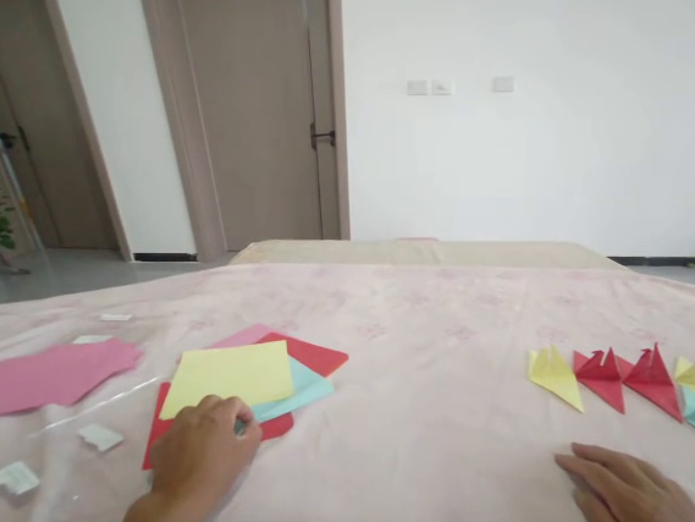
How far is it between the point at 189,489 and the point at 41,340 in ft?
1.618

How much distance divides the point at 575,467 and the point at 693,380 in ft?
0.889

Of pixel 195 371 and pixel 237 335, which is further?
pixel 237 335

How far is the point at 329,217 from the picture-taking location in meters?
2.370

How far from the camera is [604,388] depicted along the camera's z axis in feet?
1.572

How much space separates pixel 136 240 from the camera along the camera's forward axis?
2.330m

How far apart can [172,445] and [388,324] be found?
378 millimetres

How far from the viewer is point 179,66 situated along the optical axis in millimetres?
1838

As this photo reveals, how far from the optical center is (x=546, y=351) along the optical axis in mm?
496

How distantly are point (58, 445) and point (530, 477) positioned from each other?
47.5 cm

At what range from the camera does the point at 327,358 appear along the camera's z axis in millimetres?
574

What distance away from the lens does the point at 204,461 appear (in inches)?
14.23

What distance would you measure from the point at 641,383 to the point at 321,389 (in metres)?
0.411

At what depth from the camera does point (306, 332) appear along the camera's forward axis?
649 millimetres

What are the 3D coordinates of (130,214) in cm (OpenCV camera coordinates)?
(-122.1, -36.0, 222.7)

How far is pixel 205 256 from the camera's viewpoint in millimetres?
2309

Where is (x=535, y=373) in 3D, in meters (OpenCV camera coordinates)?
(0.249, 0.194, 0.502)

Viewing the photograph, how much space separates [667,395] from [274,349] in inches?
20.73

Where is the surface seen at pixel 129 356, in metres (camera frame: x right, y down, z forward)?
(-0.319, 0.185, 0.601)
